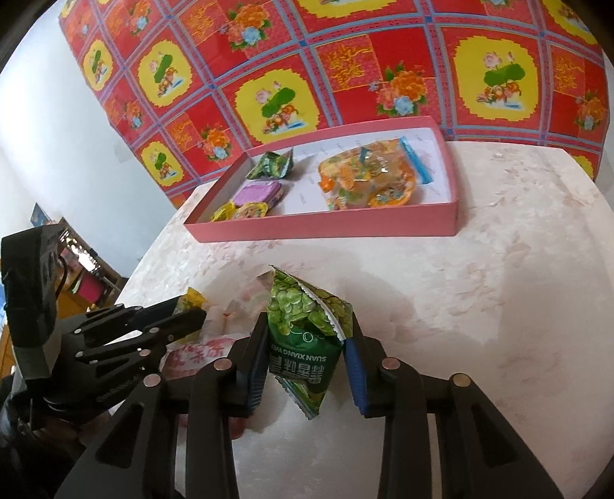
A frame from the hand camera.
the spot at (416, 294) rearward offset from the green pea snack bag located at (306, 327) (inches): 1.6
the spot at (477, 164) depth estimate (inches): 7.6
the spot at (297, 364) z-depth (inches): 3.8
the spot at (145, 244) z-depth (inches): 31.7
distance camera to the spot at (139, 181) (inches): 19.6
